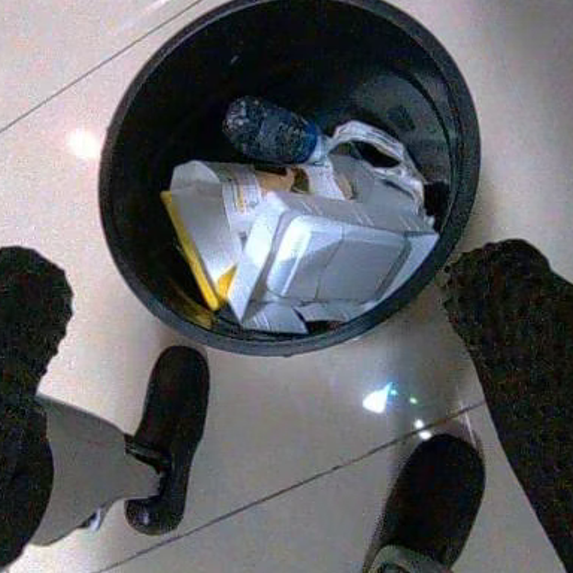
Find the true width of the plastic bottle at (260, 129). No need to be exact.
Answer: 2 inches
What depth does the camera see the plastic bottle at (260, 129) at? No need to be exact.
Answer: 19 inches
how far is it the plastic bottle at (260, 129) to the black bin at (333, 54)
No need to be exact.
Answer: 3 inches
